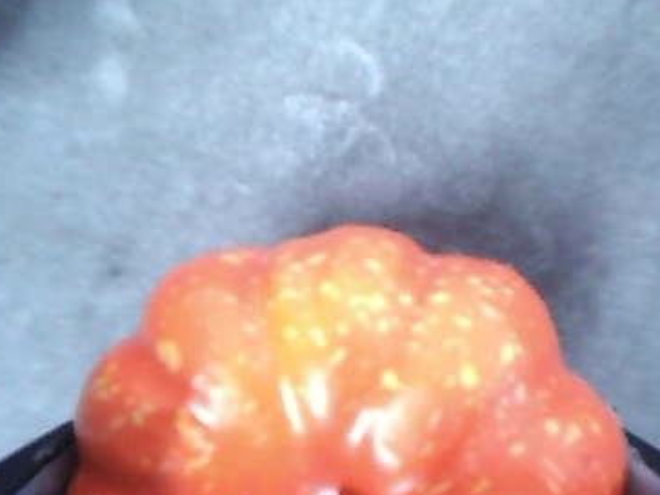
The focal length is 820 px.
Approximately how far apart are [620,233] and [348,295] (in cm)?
8.4

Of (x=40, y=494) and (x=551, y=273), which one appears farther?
(x=551, y=273)

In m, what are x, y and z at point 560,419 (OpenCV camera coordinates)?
(0.028, 0.021, 0.098)

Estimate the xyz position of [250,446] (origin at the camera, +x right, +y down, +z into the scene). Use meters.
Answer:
(-0.009, 0.023, 0.092)

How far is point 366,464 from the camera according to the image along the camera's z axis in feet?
0.301

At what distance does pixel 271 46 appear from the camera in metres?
0.174

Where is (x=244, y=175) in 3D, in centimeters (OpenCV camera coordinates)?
(-1.8, -1.5, 17.1)

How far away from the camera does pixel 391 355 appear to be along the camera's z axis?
97mm

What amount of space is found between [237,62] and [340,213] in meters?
0.039

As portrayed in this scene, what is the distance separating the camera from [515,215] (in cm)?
16.5

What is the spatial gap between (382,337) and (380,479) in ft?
0.055

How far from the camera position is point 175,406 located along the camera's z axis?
3.73 inches

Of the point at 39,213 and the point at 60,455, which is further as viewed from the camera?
the point at 39,213

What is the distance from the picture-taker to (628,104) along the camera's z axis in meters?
0.165

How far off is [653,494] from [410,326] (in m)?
0.034

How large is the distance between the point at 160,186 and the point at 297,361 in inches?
3.42

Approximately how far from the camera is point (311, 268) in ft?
0.342

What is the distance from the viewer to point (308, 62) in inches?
6.81

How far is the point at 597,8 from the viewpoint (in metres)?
0.168

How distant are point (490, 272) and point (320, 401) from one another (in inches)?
1.24

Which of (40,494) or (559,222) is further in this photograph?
(559,222)
